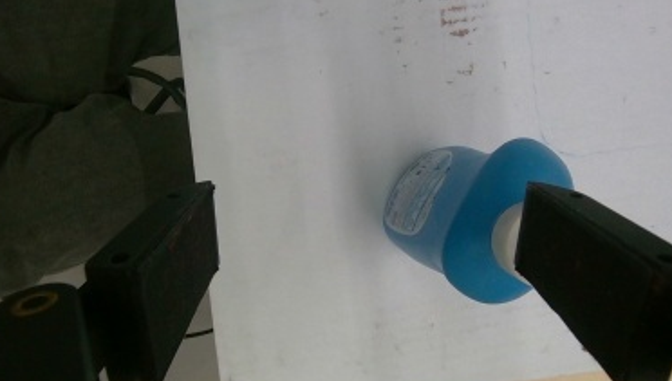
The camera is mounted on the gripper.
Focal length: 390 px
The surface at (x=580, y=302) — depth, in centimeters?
The distance between the lens and the surface at (x=580, y=302) is 8.2 centimeters.
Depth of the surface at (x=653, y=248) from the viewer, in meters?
From the viewpoint of this photo, the surface at (x=653, y=248) is 0.069 meters away.
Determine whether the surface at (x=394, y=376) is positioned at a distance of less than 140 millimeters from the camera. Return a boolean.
false
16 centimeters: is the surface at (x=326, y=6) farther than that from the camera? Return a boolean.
true
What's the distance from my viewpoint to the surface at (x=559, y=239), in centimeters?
The estimated depth of the surface at (x=559, y=239) from the camera is 8.7 centimeters.
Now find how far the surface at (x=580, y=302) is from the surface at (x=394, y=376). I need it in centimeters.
From the surface at (x=394, y=376) to the surface at (x=580, y=302) it is 30.2 centimeters.
